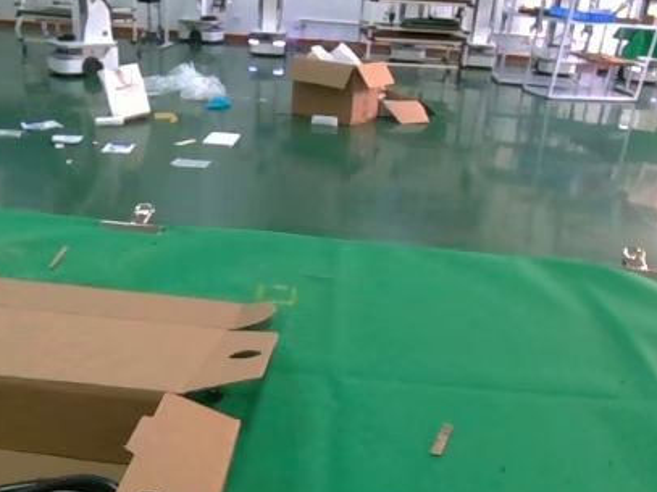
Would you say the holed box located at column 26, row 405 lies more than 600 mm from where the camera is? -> No
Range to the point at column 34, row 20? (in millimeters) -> Looks like 5616 mm.
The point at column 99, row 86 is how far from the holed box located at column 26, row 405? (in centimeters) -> Estimated: 459.8 cm.
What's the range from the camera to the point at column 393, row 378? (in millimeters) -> 515 mm.
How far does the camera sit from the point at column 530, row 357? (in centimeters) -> Estimated at 55.7 cm.
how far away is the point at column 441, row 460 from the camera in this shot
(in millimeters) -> The depth is 432 mm.
